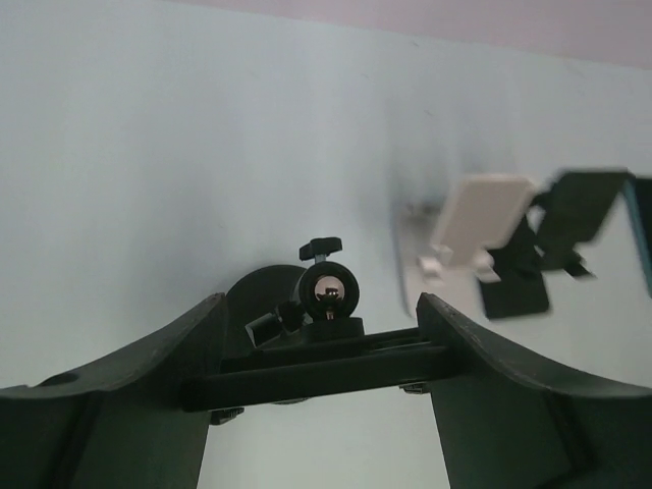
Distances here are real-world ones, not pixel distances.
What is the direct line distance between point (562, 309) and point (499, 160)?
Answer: 16.8 centimeters
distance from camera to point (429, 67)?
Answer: 44.5 centimeters
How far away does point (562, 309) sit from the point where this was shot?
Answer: 39.8 centimeters
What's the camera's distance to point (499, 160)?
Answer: 43.1 centimeters
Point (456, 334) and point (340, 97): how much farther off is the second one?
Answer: 30.7 centimeters
